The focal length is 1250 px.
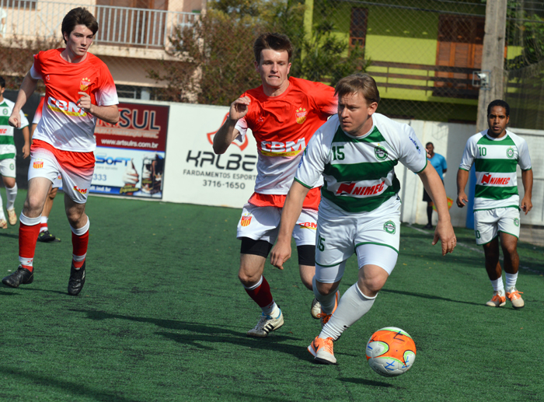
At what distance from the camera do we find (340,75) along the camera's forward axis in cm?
4075

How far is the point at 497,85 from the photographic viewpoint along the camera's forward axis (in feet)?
99.5

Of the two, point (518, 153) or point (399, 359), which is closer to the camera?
point (399, 359)

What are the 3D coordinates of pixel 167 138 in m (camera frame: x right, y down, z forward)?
(-2.71, -1.63, 32.50)

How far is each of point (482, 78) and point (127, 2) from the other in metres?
18.6

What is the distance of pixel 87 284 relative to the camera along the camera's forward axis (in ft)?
38.8

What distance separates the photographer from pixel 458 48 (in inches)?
1929

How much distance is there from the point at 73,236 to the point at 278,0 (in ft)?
104

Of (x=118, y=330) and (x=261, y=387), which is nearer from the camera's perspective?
(x=261, y=387)

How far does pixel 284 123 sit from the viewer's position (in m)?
8.76

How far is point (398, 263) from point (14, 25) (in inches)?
1038

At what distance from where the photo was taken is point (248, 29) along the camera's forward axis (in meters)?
36.9

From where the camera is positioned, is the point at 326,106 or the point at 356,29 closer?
the point at 326,106

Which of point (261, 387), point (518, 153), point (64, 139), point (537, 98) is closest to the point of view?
point (261, 387)

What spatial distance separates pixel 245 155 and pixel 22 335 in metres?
24.7

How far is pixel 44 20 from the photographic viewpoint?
141 feet

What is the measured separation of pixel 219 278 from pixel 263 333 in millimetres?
4670

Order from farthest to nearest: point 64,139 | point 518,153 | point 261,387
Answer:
1. point 518,153
2. point 64,139
3. point 261,387

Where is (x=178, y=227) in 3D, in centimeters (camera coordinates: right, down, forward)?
(-171, 48, 2281)

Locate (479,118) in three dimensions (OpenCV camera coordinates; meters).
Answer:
(5.10, -2.03, 30.83)

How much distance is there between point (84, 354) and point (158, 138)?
2552cm

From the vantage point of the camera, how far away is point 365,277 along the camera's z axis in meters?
7.27

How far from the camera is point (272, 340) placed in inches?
348
